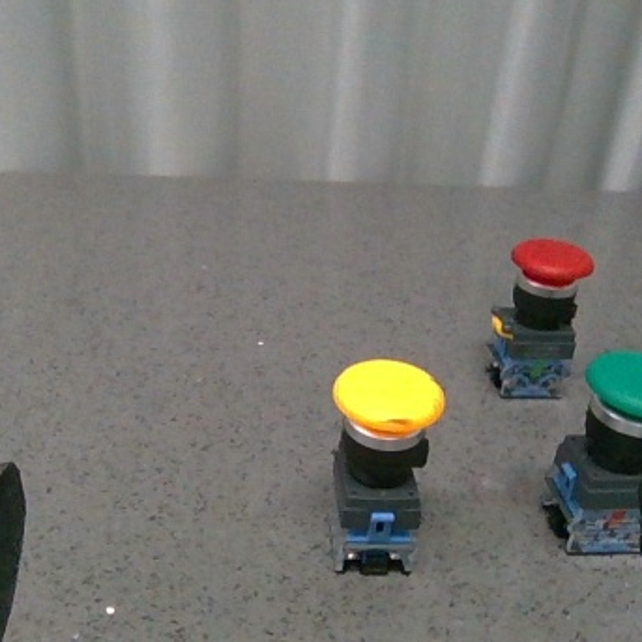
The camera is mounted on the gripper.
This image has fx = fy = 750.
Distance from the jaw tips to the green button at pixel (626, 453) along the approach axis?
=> About 130 mm, forward only.
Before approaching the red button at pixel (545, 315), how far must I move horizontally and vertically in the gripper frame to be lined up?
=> In the gripper's own frame, pointing the fingers straight at the red button at pixel (545, 315) calls for a shift of 135 mm to the right and 108 mm down.
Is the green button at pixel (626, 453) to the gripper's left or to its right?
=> right
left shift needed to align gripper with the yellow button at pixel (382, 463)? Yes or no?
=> no
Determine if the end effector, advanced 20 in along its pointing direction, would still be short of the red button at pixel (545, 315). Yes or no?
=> no
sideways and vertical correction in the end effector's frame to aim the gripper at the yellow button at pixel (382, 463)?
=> Move the gripper 37 mm to the right and 100 mm down.
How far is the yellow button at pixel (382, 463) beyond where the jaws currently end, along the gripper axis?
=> Approximately 121 mm.
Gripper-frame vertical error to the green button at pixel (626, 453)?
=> For the arm to point straight at the green button at pixel (626, 453), its up/down shift in the end effector's frame is 104 mm down.
